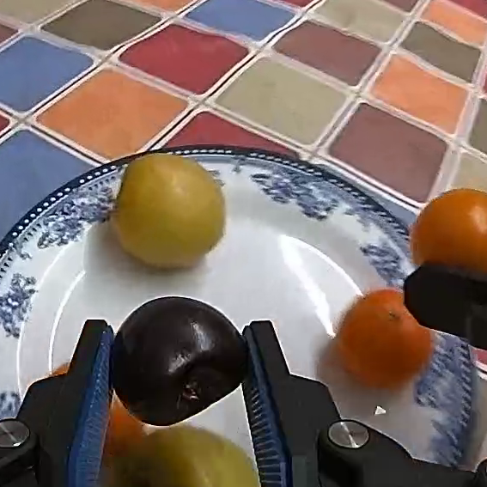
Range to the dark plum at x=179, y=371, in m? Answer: Maybe 0.10 m.
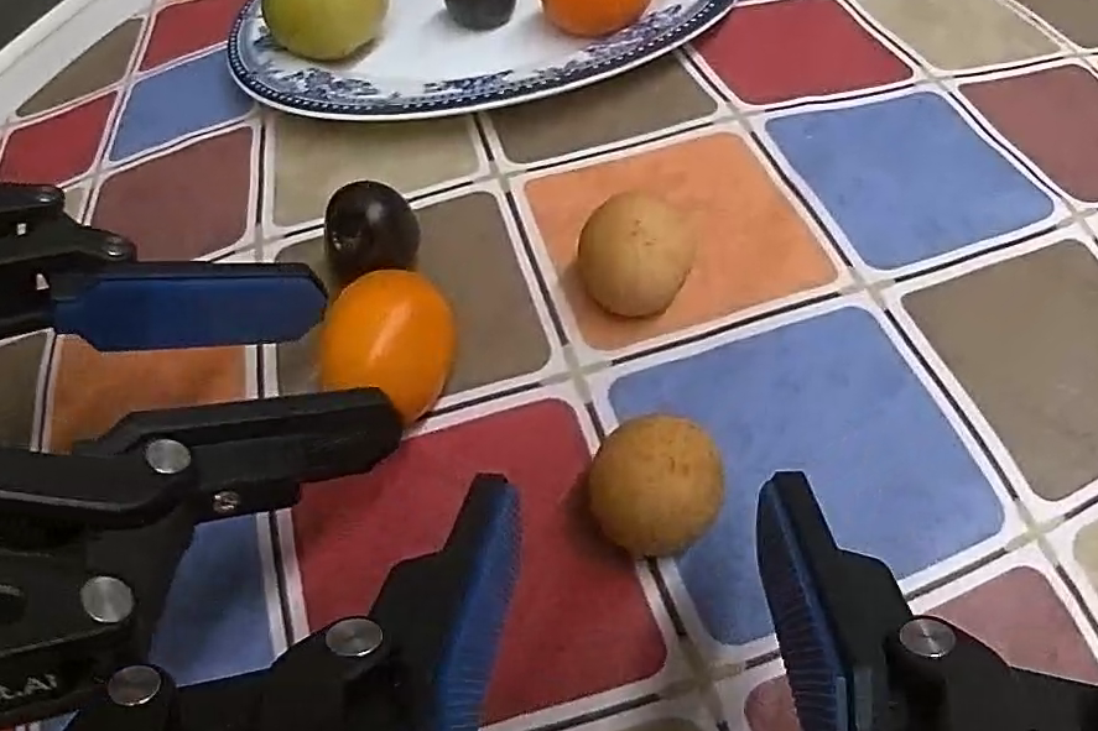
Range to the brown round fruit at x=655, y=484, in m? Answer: Maybe 0.13 m.
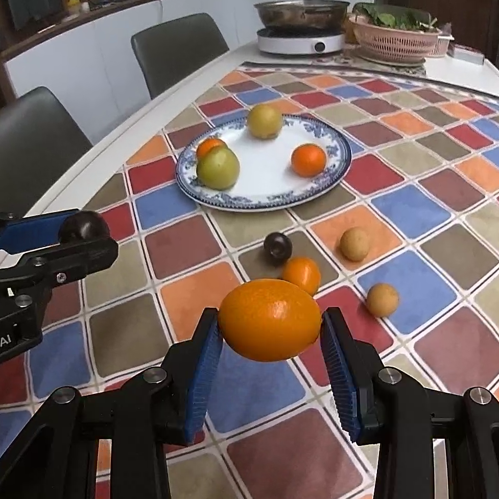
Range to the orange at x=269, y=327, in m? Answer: Maybe 0.10 m.
